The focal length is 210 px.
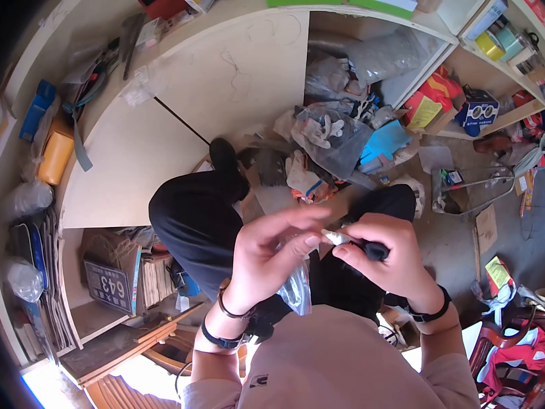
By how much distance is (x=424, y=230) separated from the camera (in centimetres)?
101.7

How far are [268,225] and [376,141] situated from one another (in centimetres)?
73.8

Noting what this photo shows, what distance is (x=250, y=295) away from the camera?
0.209 metres

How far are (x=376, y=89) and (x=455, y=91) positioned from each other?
418 millimetres

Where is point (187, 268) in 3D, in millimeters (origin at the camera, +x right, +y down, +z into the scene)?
(-187, 136, 415)

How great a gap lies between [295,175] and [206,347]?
0.607 m

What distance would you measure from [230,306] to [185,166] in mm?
731

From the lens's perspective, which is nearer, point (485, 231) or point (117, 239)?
point (117, 239)

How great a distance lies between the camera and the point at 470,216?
901mm

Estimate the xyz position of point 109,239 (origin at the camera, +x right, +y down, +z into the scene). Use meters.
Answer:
(-0.631, 0.129, 0.618)

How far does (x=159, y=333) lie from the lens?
0.631 m

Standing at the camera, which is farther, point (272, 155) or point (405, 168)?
point (405, 168)

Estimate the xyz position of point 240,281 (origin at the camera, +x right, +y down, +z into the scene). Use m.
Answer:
(-0.034, 0.080, 0.210)

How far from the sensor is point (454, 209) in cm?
93.8

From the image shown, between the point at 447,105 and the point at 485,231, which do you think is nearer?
the point at 447,105

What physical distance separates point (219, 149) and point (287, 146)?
262mm

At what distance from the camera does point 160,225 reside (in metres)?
0.382

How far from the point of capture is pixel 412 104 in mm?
759

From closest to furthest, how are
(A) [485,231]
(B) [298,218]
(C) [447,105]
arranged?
1. (B) [298,218]
2. (C) [447,105]
3. (A) [485,231]

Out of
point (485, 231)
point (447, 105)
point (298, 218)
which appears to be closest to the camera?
point (298, 218)

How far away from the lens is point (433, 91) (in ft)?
1.873

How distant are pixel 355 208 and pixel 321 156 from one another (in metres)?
0.256

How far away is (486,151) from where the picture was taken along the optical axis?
948 millimetres
